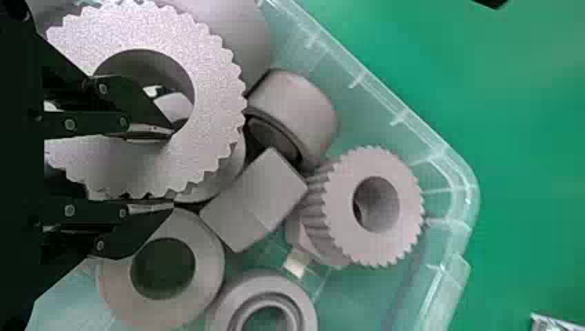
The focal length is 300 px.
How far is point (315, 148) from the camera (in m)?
0.265
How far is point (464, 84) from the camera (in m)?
0.486
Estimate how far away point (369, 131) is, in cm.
27.7
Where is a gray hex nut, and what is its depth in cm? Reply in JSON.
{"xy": [244, 214], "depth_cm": 23.6}
